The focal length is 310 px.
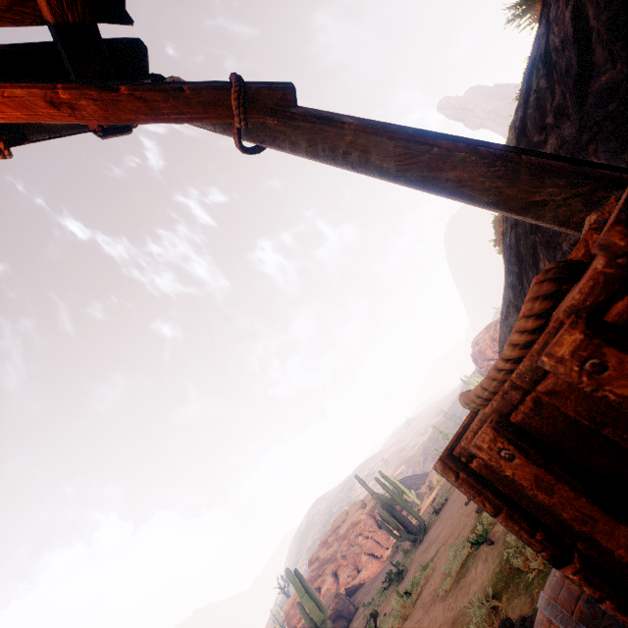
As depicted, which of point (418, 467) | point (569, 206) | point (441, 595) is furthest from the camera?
point (418, 467)

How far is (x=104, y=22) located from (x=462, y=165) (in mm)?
2862

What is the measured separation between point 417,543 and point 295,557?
82783 mm

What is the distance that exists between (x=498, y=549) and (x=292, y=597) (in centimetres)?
2601

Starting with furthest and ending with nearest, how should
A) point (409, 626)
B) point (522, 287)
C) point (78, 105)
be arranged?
1. point (409, 626)
2. point (522, 287)
3. point (78, 105)

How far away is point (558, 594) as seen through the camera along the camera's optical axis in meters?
1.49

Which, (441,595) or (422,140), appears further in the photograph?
(441,595)

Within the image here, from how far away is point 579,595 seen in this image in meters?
1.41

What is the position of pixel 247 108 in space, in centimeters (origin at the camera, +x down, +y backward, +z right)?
(-128, -196, -41)

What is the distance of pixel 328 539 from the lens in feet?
89.9

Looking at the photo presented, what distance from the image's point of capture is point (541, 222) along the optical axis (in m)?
1.39

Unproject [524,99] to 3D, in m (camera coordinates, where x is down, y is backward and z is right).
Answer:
(-2.35, -3.45, 2.31)

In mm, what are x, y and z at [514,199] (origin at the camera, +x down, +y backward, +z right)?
(-510, -1400, 895)

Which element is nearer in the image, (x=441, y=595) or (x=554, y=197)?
(x=554, y=197)

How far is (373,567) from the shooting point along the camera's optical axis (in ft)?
71.3

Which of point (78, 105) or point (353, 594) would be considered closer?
point (78, 105)

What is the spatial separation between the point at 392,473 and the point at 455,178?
264ft

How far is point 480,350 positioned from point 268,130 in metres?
38.8

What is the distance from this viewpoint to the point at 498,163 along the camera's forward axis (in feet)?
4.46

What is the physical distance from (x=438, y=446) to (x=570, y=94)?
244ft

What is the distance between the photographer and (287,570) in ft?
44.6

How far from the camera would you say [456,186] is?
152cm

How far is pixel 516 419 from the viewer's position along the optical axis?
0.65 meters
